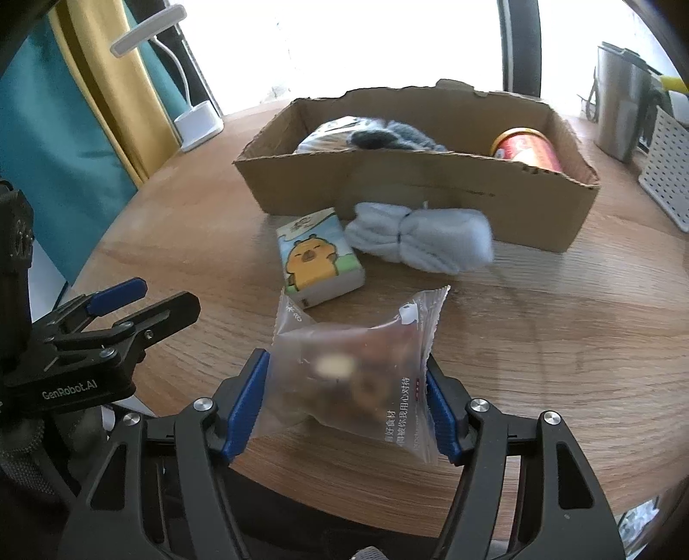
1. Please determine how far apart the cardboard box at (413, 194) and the cartoon animal at (318, 258) are. I need it in centimetres. Return JSON.
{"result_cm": 7.3}
2. Quick check: how far is the round wooden table at (538, 327) from the red can at (528, 150) (centimetres)? Return JSON.
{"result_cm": 11.3}
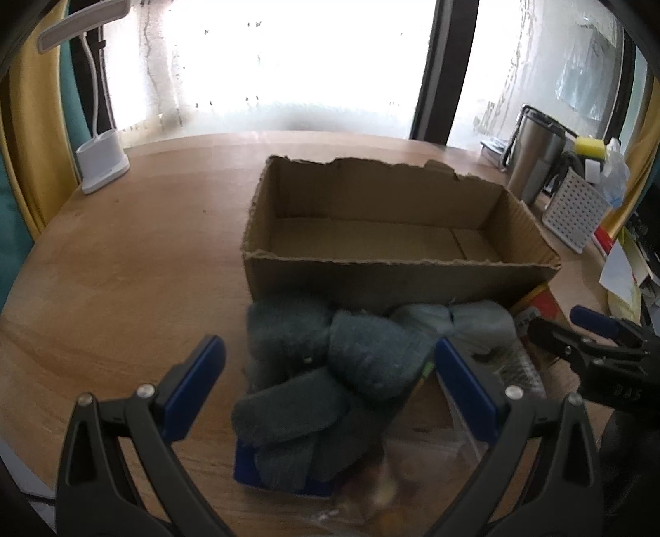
3. Please determine how far apart the blue packet at (248, 467) and the empty torn-edged cardboard box at (384, 273) are. I need it in centimetres. Return JSON.
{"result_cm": 13.5}
4. Quick check: how far is point (400, 392) from point (470, 373) (centimetres)? Return JSON.
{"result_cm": 3.8}
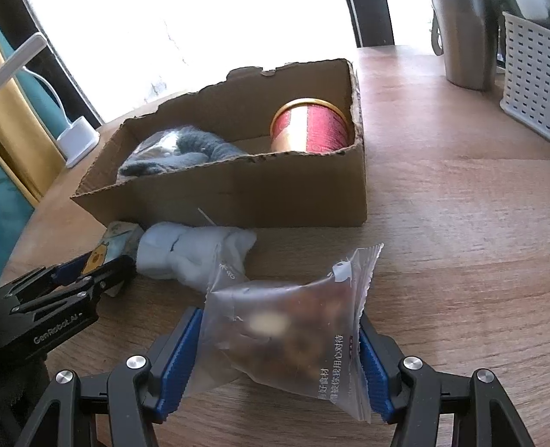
5. Please determine how far apart the red can at (312, 130) and the socks at (191, 251) are. I need it in centimetres. Return JSON.
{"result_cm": 10.3}
6. Quick check: how far is point (178, 194) from point (169, 88) (centimetres)? Return JSON.
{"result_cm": 56.3}
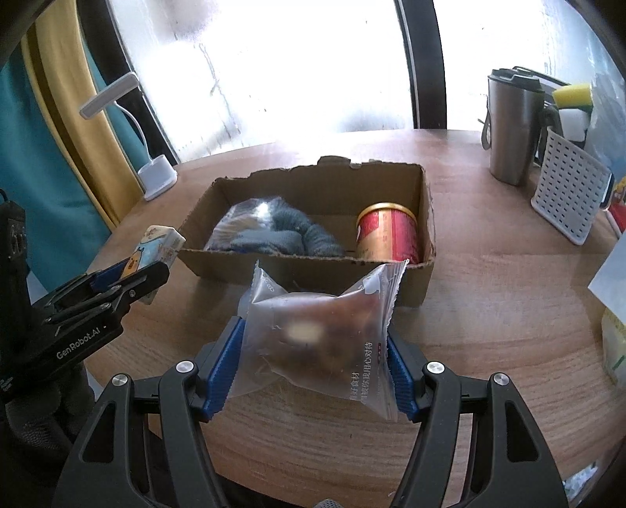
7. Please determine how far apart the wooden table at (489, 281) and the cardboard box at (313, 274) are. I need it in centimetres. Return JSON.
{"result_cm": 17.0}
8. Quick check: how far is the red can at (387, 235) from point (294, 323) (centimetres)? Return JSON.
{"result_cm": 11.0}
